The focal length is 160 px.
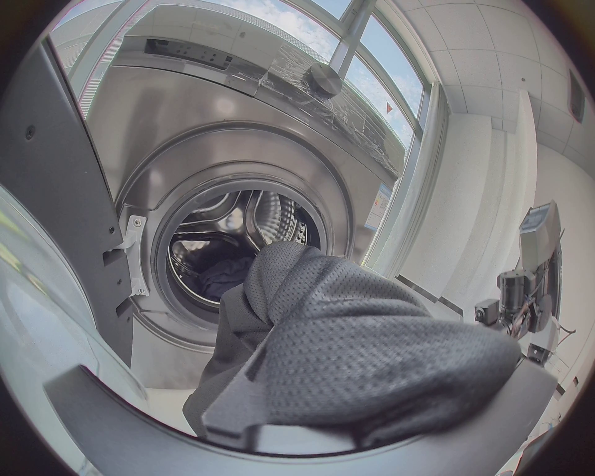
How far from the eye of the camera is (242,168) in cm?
20.0

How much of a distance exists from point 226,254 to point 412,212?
74.67 inches

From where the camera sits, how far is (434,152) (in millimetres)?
1459

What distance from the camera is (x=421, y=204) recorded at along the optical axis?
1663 mm

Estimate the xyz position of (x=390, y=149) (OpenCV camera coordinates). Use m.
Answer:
(0.205, -0.196, 0.299)

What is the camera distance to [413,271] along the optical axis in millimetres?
1920

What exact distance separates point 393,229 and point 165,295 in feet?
6.607

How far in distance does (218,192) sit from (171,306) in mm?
209

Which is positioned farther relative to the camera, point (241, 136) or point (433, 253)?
point (433, 253)

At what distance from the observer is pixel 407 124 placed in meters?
1.436

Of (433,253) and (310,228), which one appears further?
(433,253)

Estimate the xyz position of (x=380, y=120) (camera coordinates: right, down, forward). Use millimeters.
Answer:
(174, -246, 267)

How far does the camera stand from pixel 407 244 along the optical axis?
1.803 metres

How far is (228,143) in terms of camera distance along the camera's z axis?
0.582 feet

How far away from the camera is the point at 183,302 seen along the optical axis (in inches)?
9.71

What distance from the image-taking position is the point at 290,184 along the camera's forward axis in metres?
0.239

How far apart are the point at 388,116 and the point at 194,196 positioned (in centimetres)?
189.4

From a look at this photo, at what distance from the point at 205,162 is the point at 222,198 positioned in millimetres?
294

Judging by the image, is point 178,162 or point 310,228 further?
point 310,228

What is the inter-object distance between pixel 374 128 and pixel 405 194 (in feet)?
5.934

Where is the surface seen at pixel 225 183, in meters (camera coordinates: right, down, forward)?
(-0.093, -0.070, 0.192)

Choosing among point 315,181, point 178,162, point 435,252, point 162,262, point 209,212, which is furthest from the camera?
point 435,252

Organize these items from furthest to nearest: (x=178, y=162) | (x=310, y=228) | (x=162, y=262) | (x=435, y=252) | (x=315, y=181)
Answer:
(x=435, y=252), (x=310, y=228), (x=315, y=181), (x=162, y=262), (x=178, y=162)
